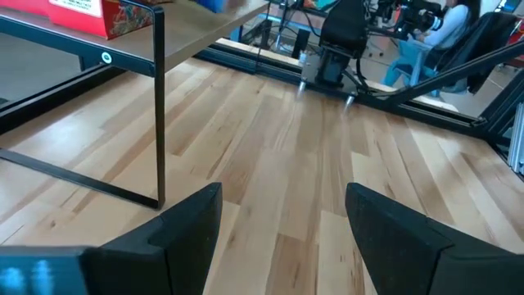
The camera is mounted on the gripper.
Operator: Which sideways direction should the gripper take to stay clear of the red box at <97, 12>?
[A] right
[B] left
Robot: [A]
Operator: Would moving the thin black shelf post at <158, 106> left or right bring it to the horizontal centre of the image?
[A] left
[B] right
Robot: [B]
Operator: To drag the red box at <97, 12> across to the thin black shelf post at <158, 106>, does it go up or down in the image?
[A] up
[B] down
Robot: [B]
